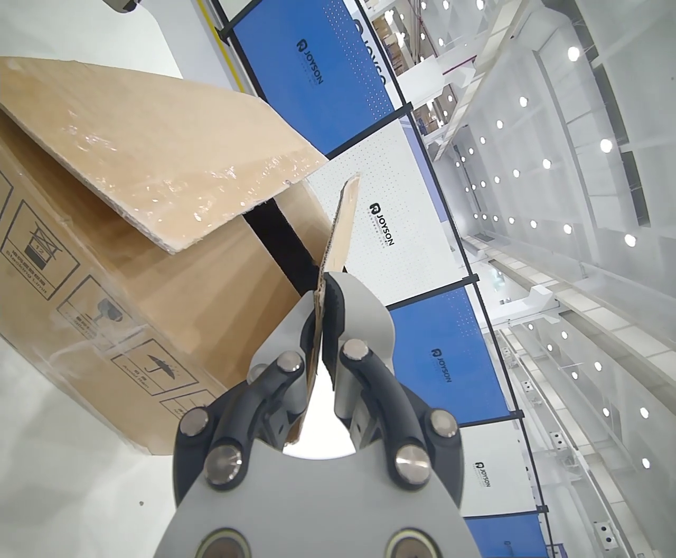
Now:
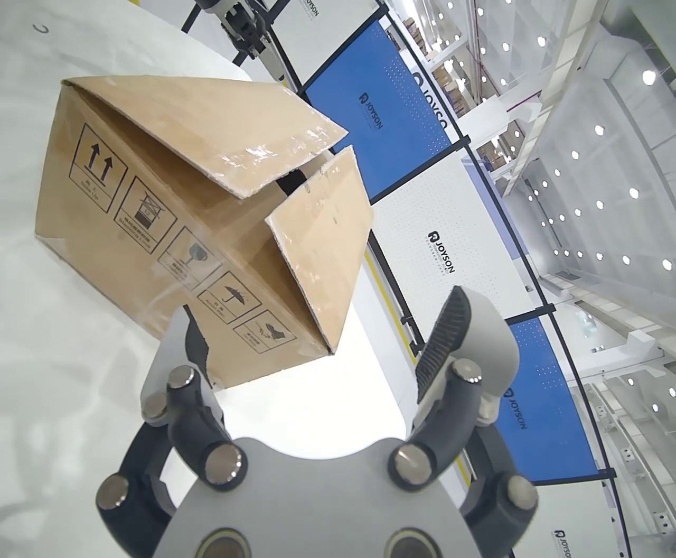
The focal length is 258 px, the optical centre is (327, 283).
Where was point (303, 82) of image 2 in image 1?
[230, 17]
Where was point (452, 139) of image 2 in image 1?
[394, 103]
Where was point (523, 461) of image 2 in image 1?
[447, 402]
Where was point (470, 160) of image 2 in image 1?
[411, 128]
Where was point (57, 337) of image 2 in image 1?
out of view
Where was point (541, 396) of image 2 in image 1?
[462, 348]
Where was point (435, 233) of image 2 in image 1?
[376, 205]
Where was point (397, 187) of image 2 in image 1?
[337, 153]
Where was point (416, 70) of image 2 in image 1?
[357, 16]
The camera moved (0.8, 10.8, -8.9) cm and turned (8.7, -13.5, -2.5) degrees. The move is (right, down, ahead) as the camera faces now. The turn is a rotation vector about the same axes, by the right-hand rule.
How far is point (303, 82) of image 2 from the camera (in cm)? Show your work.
Same point in image 1: (230, 17)
Lens distortion: too large to triangulate
Depth ≈ 254.8 cm
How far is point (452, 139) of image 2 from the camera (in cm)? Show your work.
Same point in image 1: (394, 103)
Lens distortion: too large to triangulate
Depth ≈ 207.6 cm
